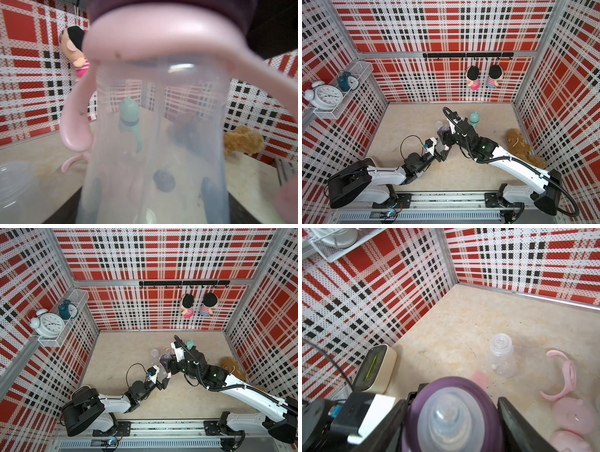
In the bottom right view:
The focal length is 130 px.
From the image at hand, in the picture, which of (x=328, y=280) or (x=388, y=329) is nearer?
(x=328, y=280)

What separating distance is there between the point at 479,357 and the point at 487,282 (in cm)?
46.3

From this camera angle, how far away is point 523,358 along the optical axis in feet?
1.334

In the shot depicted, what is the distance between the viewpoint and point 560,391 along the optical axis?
0.328 meters

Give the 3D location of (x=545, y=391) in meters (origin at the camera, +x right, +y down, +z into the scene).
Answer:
(0.255, 0.129, 0.339)

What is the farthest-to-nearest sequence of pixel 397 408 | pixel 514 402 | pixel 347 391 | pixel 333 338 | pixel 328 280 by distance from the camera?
pixel 347 391 > pixel 333 338 > pixel 328 280 > pixel 514 402 > pixel 397 408

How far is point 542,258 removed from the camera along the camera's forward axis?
0.474 m

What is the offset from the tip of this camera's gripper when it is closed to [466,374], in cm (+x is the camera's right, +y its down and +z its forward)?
(5.3, 6.1, 34.1)

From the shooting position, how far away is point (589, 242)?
366 mm

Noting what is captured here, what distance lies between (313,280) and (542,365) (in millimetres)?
788

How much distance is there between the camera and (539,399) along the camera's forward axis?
33.3cm

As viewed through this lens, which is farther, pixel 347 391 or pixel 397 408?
pixel 347 391

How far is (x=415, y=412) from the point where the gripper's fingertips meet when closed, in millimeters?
27

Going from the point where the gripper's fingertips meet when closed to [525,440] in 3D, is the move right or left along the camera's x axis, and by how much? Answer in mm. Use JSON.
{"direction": "right", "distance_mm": 36}

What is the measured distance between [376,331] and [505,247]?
0.694 metres

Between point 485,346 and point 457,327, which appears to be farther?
point 457,327

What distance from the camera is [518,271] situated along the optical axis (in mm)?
563

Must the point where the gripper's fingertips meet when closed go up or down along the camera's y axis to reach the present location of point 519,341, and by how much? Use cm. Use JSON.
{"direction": "up", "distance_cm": 4.4}

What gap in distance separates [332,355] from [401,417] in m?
0.651

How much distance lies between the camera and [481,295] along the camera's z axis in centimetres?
66.5

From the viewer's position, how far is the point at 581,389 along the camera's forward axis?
317mm

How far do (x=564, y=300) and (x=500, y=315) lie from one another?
25.4 centimetres

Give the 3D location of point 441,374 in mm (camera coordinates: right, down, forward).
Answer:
(-35, 118, 466)

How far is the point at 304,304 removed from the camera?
427 millimetres

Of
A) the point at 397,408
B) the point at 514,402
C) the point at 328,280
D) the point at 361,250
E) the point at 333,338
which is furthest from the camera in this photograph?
the point at 333,338

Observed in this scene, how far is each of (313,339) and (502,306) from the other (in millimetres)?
778

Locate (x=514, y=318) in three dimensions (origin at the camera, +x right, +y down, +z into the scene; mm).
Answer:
(260, -83, 512)
